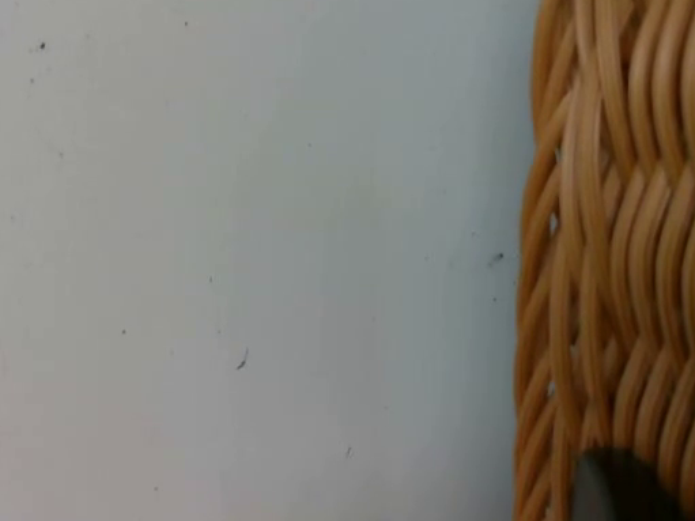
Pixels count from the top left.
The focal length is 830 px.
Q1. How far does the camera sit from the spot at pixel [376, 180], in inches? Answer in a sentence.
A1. The estimated depth of the spot at pixel [376, 180] from the camera is 9.9 inches.

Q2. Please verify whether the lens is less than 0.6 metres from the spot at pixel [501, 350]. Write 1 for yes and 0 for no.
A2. 1

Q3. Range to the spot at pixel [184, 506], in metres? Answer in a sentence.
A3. The spot at pixel [184, 506] is at a depth of 0.219 metres.

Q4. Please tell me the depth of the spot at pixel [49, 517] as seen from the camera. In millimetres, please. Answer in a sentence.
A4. In this image, the depth of the spot at pixel [49, 517] is roughly 198 millimetres.

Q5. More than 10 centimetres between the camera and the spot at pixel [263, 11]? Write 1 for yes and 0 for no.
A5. 1

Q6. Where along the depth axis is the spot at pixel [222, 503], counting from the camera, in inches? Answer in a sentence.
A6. The spot at pixel [222, 503] has a depth from the camera of 8.9 inches.

